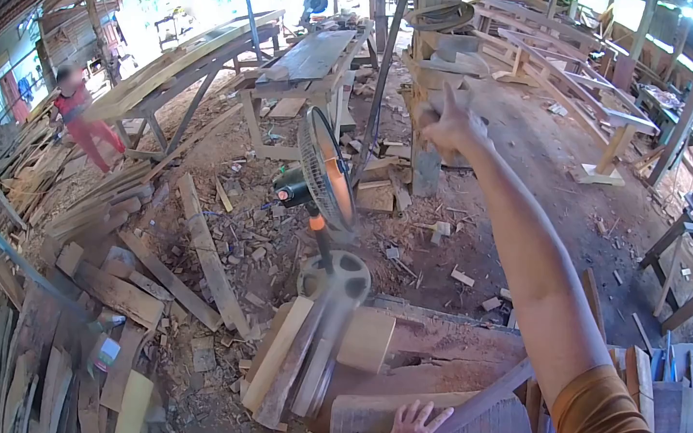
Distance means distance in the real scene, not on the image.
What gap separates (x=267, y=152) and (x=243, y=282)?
104.3cm

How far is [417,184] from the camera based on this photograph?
1.797 metres

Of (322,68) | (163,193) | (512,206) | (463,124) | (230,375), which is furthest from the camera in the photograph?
(163,193)

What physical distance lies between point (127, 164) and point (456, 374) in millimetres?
3360

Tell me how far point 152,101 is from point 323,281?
1.986m

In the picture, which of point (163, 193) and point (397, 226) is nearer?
point (397, 226)

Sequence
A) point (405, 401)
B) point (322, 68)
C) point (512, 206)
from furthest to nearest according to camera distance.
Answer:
point (322, 68)
point (405, 401)
point (512, 206)

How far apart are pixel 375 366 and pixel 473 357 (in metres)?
0.251

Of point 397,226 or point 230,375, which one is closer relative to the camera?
point 230,375

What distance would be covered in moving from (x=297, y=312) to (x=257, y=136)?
1.680m

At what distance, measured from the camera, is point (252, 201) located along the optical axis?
198.4 cm

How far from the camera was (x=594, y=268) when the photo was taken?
139.1cm

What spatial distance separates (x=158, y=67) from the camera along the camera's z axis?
253.3 centimetres

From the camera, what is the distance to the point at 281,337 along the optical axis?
70.3 centimetres

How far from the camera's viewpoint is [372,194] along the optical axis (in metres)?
1.831

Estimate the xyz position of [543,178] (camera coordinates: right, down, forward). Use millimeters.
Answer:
(1510, -333, 1945)

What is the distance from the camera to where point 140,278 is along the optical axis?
1527mm

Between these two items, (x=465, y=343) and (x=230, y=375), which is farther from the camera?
(x=230, y=375)

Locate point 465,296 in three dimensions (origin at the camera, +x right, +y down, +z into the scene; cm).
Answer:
(60.7, 40.5, 139.8)

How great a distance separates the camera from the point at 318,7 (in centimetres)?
242.8

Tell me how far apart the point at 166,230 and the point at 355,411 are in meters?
1.919

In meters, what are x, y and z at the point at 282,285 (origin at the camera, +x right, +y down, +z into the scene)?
(-0.363, 0.376, 1.606)

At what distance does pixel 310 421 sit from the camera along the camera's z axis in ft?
1.920
